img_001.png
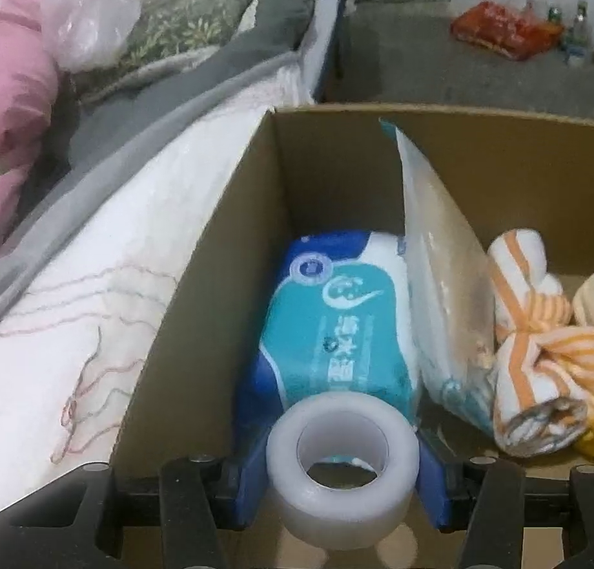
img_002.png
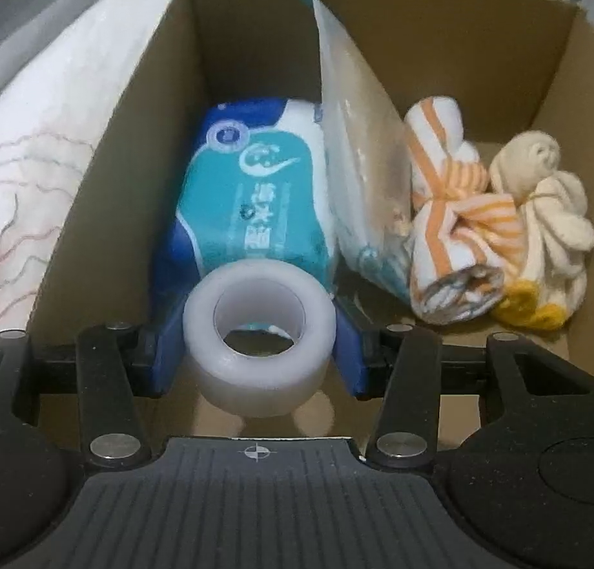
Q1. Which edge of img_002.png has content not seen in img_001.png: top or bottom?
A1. bottom

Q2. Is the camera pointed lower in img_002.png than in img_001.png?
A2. yes

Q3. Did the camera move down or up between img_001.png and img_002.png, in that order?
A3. down

